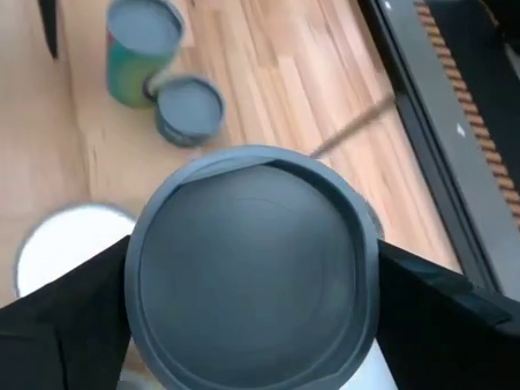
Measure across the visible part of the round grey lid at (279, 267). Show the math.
True size ~ 6.2 cm
Edge pixels: (126, 269), (376, 267)
Apparent size = sqrt((376 - 126)**2 + (269 - 267)**2) = 250 px
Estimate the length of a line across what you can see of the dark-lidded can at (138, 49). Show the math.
True size ~ 5.9 cm
Edge pixels: (107, 49), (178, 49)
Apparent size = 178 - 107 = 71 px
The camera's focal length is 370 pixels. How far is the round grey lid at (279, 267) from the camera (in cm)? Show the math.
Distance = focal length * true size / apparent size = 370 * 6.2 / 250 = 9.2 cm
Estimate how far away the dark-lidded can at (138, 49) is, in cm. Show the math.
Distance = focal length * true size / apparent size = 370 * 5.9 / 71 = 30.7 cm
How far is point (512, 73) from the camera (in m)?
2.015
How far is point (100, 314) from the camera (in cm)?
7.4
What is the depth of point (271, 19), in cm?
46.5
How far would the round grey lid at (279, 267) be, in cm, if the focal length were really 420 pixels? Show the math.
Distance = focal length * true size / apparent size = 420 * 6.2 / 250 = 10.4 cm
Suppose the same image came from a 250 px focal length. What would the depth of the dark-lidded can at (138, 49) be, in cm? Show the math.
Distance = focal length * true size / apparent size = 250 * 5.9 / 71 = 20.8 cm
